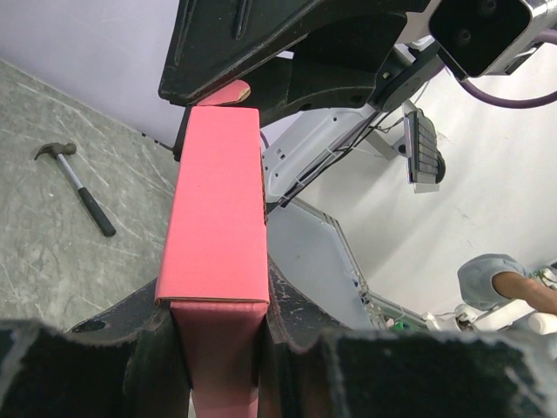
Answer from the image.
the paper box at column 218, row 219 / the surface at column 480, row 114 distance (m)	1.39
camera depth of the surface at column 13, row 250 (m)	0.39
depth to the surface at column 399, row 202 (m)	1.49
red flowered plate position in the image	No red flowered plate in this image.
